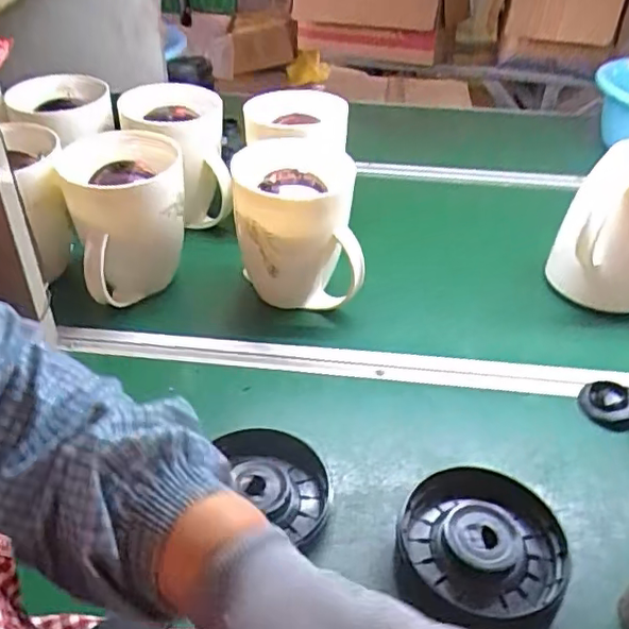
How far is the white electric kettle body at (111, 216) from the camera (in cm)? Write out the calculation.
Edges: (119, 130), (119, 308)
Physical size ≈ 21.0 cm
Size in pixels = 308 - 130 = 178 px
Focal length ≈ 630 px
Distance from the camera = focal length * physical size / size in pixels = 630 * 21.0 / 178 = 74.3 cm
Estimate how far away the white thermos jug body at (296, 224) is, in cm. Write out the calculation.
Edges: (296, 138), (296, 310)
Physical size ≈ 20.3 cm
Size in pixels = 310 - 138 = 172 px
Distance from the camera = focal length * physical size / size in pixels = 630 * 20.3 / 172 = 74.4 cm
